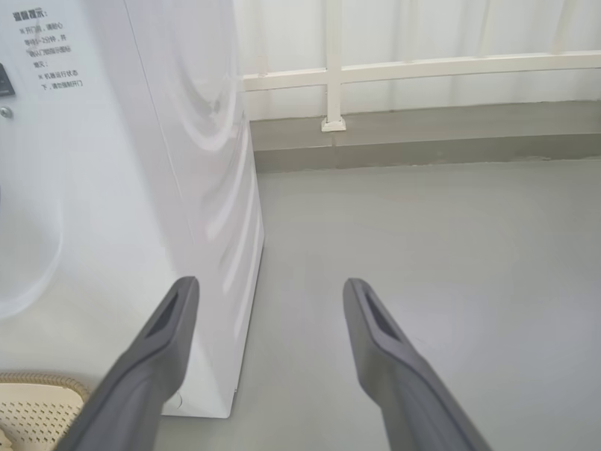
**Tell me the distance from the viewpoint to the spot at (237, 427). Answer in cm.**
46.9 centimetres.

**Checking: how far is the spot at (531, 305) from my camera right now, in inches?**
24.7 inches.

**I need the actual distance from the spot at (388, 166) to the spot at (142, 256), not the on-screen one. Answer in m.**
0.867 metres.

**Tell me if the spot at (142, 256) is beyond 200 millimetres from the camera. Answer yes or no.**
Yes.

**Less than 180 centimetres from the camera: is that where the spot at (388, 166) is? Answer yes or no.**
Yes.

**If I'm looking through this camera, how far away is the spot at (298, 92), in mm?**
1129 millimetres.

